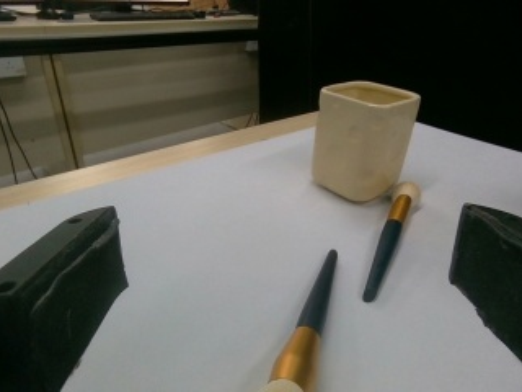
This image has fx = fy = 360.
For the cream square cup, the width is 10 centimeters.
The range from the camera to the cream square cup is 33 centimeters.
